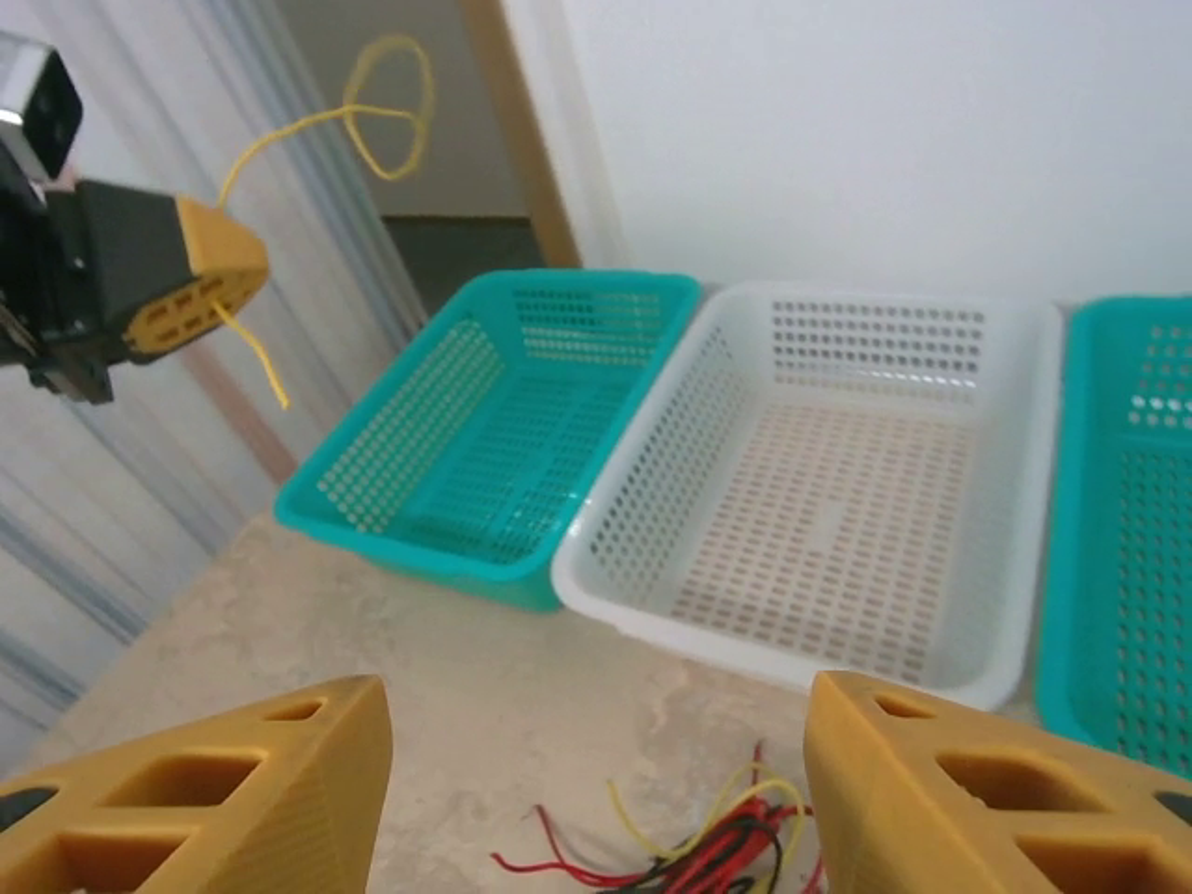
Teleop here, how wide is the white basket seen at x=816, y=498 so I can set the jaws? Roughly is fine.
around 27 centimetres
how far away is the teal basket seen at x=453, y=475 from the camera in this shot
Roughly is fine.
around 71 centimetres
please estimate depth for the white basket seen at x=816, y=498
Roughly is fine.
around 58 centimetres
